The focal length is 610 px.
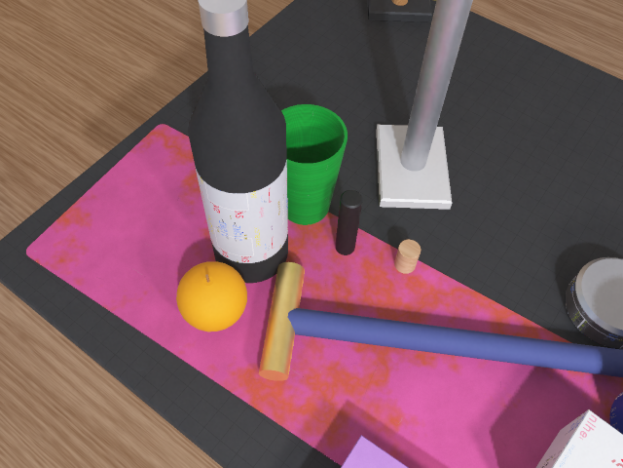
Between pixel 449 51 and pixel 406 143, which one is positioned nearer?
pixel 449 51

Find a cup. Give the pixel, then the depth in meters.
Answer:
(310, 145), 0.624 meters

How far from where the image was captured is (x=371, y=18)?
827 mm

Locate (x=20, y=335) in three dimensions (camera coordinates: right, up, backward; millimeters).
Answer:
(-715, -250, -1496)

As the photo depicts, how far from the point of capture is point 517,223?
2.153 ft

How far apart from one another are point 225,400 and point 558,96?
548 mm

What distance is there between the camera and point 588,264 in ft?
1.94

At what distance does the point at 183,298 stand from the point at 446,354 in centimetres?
24.6

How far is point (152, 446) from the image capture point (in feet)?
4.47

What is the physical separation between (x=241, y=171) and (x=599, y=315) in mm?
356

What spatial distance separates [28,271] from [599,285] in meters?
0.56

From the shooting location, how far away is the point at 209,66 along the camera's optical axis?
16.12 inches

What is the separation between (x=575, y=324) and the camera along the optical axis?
1.925 feet

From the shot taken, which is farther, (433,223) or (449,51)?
(433,223)

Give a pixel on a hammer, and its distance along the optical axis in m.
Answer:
(412, 336), 0.554 m

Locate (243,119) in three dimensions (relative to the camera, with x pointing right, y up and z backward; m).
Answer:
(-0.048, 0.081, -0.432)

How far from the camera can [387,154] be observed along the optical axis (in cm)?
68.5

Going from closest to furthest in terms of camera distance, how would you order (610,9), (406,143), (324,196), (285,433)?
(285,433) → (324,196) → (406,143) → (610,9)

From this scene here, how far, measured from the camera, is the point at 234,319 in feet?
1.81

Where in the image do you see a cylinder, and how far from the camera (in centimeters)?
[348, 221], 57.4 centimeters
